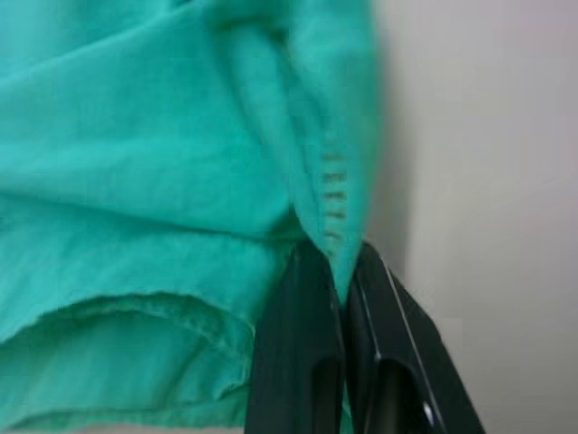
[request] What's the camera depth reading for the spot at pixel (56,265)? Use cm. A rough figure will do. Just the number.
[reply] 10
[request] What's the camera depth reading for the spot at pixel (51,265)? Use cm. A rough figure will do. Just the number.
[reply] 10
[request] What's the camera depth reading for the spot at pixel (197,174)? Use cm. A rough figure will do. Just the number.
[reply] 9
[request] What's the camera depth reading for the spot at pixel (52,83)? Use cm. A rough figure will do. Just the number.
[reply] 10
